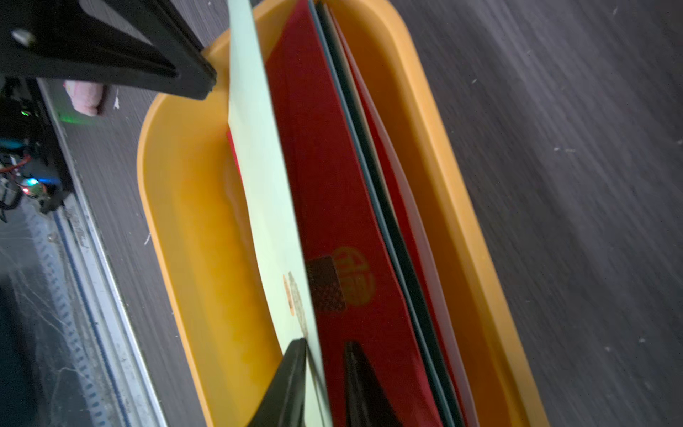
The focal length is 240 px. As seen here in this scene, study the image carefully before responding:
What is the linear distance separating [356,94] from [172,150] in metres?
0.126

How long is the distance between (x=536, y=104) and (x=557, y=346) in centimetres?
12.5

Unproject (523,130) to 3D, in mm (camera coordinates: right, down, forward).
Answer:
(107, -44, 133)

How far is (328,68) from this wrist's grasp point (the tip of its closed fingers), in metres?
0.108

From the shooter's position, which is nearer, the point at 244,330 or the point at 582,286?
the point at 582,286

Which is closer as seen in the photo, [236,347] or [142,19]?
[142,19]

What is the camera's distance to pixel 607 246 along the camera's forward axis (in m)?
0.123

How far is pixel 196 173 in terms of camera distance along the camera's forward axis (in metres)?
0.171

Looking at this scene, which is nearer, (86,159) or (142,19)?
(142,19)

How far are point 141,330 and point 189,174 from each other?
20.8cm

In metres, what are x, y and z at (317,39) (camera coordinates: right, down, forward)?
(-0.006, -0.070, 0.103)

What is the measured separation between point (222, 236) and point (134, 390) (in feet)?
0.788

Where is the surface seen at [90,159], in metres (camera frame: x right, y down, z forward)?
(-0.290, -0.062, 0.286)

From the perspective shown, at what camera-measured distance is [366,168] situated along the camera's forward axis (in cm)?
9.7

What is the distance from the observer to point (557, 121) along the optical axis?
12.8 centimetres

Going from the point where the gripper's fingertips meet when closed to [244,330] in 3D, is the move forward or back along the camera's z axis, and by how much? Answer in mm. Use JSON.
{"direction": "forward", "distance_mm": 78}

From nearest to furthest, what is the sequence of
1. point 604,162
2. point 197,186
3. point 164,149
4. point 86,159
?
point 604,162
point 164,149
point 197,186
point 86,159

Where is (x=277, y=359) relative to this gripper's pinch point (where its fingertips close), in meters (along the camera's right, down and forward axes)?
(-0.043, 0.053, 0.088)

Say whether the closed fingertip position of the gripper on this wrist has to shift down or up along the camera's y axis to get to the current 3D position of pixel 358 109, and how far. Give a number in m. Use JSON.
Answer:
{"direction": "up", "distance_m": 0.091}

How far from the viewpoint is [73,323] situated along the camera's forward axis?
311mm

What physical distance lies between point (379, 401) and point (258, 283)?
0.480 ft

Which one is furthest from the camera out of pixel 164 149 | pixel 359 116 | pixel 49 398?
pixel 49 398

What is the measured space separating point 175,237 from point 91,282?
24.7 centimetres

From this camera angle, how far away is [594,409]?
0.418ft

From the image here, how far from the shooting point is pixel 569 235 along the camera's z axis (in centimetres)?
12.8

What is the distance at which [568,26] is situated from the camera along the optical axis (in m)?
0.124

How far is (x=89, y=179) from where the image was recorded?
289mm
